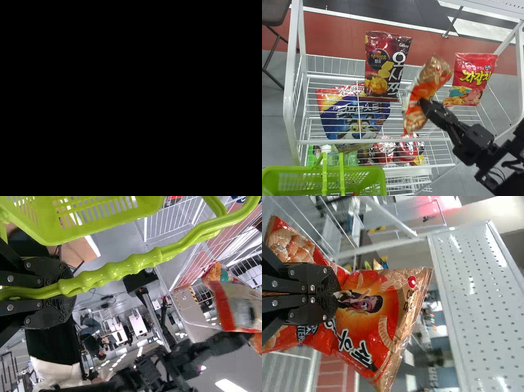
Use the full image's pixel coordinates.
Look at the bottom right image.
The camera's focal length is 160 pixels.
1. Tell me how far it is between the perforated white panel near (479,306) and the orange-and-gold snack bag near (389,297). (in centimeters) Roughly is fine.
28
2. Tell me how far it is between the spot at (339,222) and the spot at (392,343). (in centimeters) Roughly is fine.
296
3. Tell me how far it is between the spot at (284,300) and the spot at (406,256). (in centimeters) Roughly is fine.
210
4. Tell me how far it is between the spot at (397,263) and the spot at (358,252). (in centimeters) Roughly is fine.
165
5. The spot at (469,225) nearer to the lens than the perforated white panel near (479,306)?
nope
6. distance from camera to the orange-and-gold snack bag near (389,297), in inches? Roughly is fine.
6
